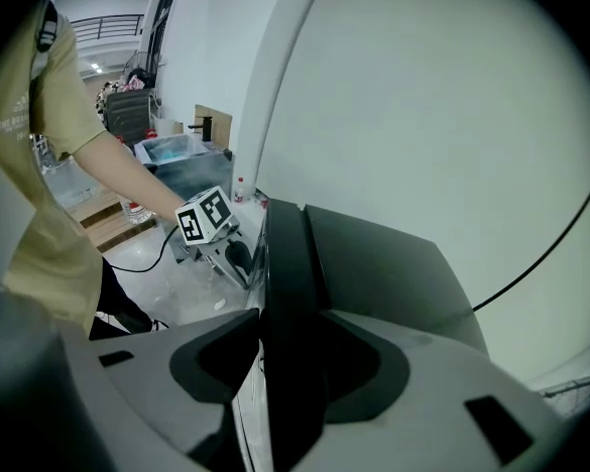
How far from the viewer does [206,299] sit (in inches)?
38.66

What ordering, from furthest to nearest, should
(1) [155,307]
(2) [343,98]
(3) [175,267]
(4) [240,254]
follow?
(3) [175,267] > (1) [155,307] > (2) [343,98] > (4) [240,254]

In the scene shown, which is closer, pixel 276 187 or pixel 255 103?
pixel 255 103

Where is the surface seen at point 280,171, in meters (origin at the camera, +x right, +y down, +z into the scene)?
(-0.095, -0.443, 1.008)

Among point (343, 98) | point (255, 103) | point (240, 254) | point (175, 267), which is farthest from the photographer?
point (175, 267)

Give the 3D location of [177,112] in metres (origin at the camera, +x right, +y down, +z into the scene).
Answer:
(-1.324, -1.418, 1.170)

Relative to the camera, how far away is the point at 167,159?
23.35 inches

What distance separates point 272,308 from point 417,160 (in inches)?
31.57

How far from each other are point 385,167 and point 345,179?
215 mm

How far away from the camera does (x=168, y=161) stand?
0.580 meters

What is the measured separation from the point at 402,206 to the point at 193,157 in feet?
3.639

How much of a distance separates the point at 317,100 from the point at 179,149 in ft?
3.379

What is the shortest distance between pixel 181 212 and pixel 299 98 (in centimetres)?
91.2

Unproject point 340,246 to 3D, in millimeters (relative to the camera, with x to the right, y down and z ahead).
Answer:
(45, 10, 147)

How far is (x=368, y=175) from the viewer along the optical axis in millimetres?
702

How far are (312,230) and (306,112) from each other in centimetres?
89.0

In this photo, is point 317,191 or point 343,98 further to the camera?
point 317,191

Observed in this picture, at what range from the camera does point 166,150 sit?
789 mm

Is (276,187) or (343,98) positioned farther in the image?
(276,187)

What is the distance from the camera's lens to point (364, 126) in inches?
23.61

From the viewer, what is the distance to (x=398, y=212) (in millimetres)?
685

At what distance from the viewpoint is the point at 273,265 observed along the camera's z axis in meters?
0.116

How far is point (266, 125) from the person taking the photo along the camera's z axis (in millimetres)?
882
